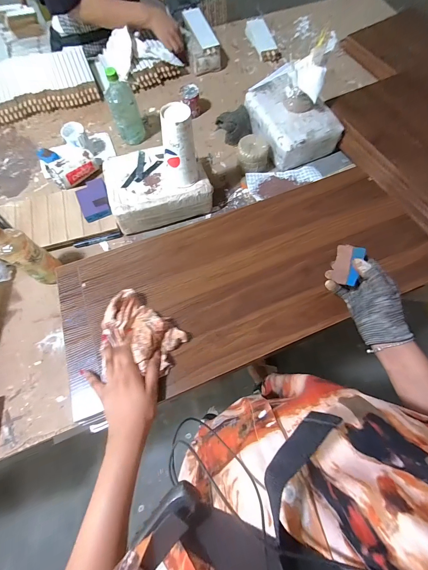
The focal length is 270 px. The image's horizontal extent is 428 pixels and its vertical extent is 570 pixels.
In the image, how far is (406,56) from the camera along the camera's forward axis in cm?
109.2

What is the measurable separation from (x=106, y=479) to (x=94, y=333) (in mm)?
240

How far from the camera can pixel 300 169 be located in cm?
86.2

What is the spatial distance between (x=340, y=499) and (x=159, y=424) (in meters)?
1.299

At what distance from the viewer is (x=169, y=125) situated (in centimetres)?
55.8

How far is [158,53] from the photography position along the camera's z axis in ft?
3.092

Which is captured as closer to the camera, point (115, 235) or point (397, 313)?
point (397, 313)

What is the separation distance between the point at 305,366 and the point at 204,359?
86.9 cm

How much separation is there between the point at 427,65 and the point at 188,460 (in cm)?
163.6

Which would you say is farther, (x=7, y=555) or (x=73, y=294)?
(x=7, y=555)

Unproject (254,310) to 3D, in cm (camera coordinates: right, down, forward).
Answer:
(7.7, 5.0, 50.4)

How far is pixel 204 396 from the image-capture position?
1.358 metres

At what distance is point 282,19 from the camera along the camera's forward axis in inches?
45.60

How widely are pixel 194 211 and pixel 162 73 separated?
0.630 meters

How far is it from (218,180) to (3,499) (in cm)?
179.0

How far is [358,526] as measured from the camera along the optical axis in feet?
0.532

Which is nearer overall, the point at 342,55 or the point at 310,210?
the point at 310,210

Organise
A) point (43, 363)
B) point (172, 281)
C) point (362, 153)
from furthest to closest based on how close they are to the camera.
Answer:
point (362, 153), point (43, 363), point (172, 281)

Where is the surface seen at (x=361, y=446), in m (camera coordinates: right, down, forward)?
(0.116, 0.127, 0.207)

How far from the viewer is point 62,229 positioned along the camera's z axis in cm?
73.0

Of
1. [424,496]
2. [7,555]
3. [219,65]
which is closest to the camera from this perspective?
[424,496]

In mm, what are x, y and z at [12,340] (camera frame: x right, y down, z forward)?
(-489, 136, 642)

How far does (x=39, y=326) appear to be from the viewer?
649 millimetres
